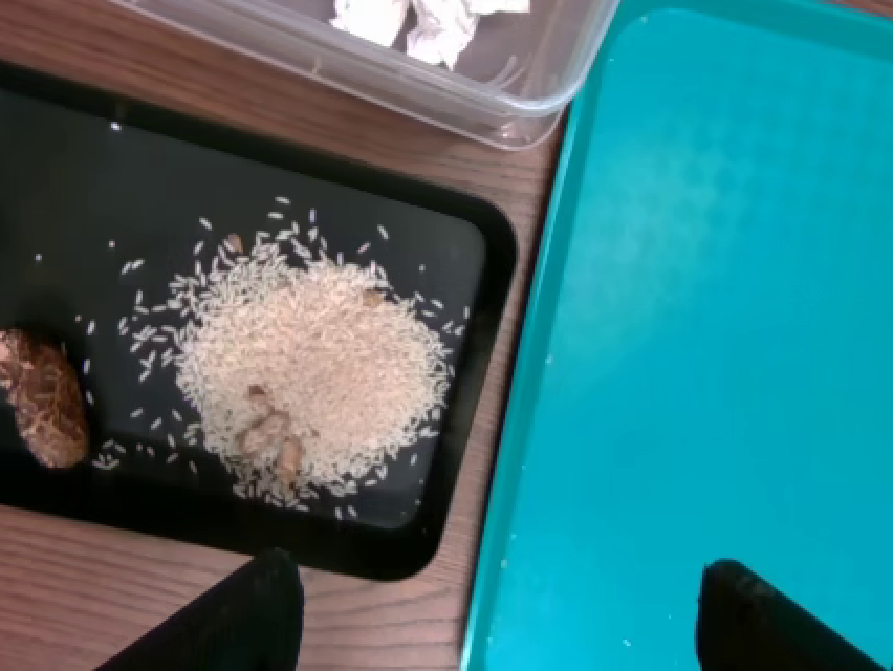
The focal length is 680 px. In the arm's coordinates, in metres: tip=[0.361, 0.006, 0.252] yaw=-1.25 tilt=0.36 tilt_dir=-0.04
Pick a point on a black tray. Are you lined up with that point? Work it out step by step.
Black tray: pixel (24, 166)
Spot straight below the gripper: (436, 350)
Offset right in the picture ≈ -0.190 m
Offset up in the picture ≈ 0.086 m
Picture right, in the arm's axes = (cos(yaw), sin(yaw)) = (cos(-1.25), sin(-1.25)) = (0.315, -0.949)
Picture up, in the arm's axes = (-sin(yaw), cos(yaw)) = (0.949, 0.315)
Move = offset right × picture right + offset up × picture up = -0.190 × (0.315, -0.949) + 0.086 × (0.949, 0.315) = (0.022, 0.207) m
New position = tip + move = (0.361, 0.006) + (0.022, 0.207) = (0.383, 0.213) m
Length of the move = √(0.022² + 0.207²) = 0.208 m
Lined up (within 0.02 m)? 0.208 ≥ 0.02, so no
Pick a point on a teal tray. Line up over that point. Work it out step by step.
Teal tray: pixel (843, 175)
Spot straight below the gripper: (436, 350)
Offset right in the picture ≈ 0.217 m
Offset up in the picture ≈ 0.093 m
Picture right, in the arm's axes = (cos(yaw), sin(yaw)) = (cos(-1.25), sin(-1.25)) = (0.315, -0.949)
Picture up, in the arm's axes = (-sin(yaw), cos(yaw)) = (0.949, 0.315)
Move = offset right × picture right + offset up × picture up = 0.217 × (0.315, -0.949) + 0.093 × (0.949, 0.315) = (0.157, -0.177) m
New position = tip + move = (0.361, 0.006) + (0.157, -0.177) = (0.518, -0.171) m
Length of the move = √(0.157² + (-0.177)²) = 0.237 m
Lined up before the move (within 0.02 m)? 0.237 ≥ 0.02, so no
